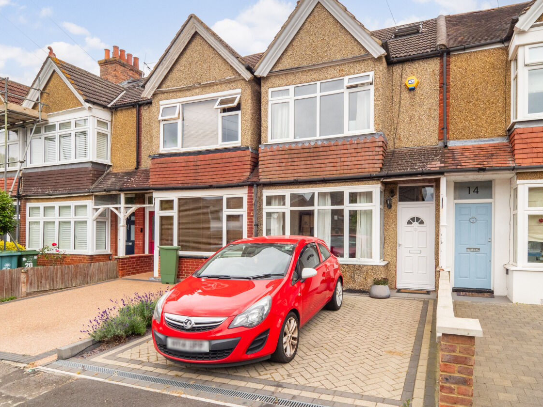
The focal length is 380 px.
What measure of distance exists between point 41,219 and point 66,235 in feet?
4.56

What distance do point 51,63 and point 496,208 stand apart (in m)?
15.1

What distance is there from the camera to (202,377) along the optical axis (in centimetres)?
462

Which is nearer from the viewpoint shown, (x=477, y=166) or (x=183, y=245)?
(x=477, y=166)

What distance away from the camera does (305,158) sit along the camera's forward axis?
32.1 ft

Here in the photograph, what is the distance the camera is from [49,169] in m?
14.0

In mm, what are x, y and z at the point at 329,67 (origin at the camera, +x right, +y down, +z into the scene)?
(1467, -3468, 9639)

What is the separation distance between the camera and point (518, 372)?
468 cm

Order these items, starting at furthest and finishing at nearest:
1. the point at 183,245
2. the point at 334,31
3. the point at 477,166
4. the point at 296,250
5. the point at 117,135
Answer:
the point at 117,135 → the point at 183,245 → the point at 334,31 → the point at 477,166 → the point at 296,250

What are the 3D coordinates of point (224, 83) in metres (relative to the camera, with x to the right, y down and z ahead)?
(-1.35, -3.47, 10.88)

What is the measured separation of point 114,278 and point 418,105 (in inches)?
395

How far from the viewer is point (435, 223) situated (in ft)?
29.7

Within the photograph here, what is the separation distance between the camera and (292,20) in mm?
9960

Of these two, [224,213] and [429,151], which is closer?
[429,151]

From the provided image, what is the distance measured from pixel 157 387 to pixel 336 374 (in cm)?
208

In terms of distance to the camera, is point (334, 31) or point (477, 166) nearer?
point (477, 166)

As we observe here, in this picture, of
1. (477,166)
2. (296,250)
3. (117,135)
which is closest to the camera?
(296,250)

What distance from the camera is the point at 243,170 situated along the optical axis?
10.5 metres

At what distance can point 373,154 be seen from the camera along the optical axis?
898cm

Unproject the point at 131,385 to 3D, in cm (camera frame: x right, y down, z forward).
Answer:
(-162, 209, 445)

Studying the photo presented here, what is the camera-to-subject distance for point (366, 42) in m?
9.13

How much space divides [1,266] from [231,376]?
9.09 meters

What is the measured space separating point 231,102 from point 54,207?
8.09 meters
